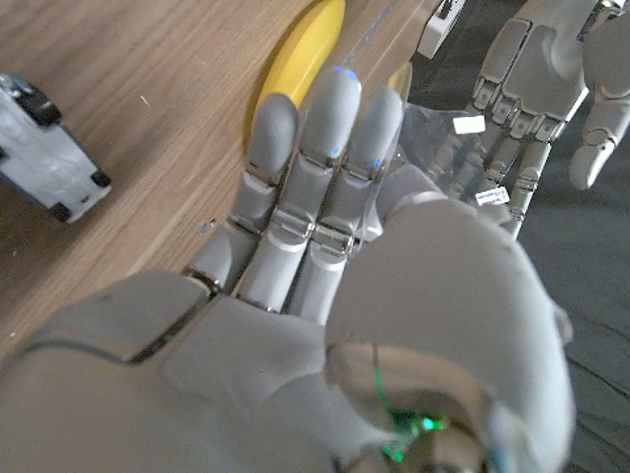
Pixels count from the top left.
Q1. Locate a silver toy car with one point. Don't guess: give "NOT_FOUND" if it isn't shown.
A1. x=17, y=125

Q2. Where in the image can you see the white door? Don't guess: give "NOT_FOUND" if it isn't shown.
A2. NOT_FOUND

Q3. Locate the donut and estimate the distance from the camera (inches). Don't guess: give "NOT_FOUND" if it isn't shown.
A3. NOT_FOUND

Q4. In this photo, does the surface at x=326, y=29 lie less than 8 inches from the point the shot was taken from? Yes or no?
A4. no

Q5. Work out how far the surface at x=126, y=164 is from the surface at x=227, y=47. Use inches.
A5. ~4 inches

